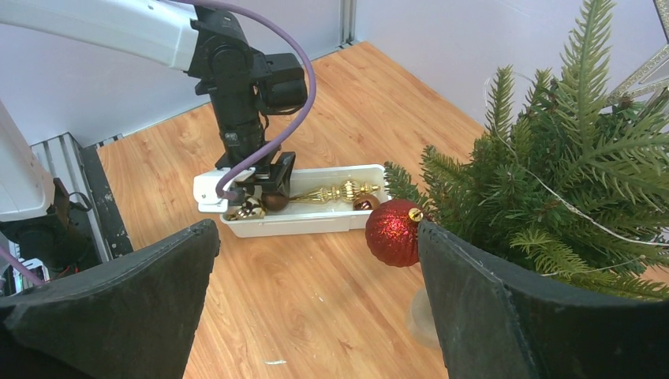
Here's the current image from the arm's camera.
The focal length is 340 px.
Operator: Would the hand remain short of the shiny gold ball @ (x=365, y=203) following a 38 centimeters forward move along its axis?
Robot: no
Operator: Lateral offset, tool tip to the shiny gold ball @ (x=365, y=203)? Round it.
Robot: right by 6 centimeters
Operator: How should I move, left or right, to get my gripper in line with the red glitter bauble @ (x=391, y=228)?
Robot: right
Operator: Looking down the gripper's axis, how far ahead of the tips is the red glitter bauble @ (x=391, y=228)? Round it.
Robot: roughly 7 centimeters
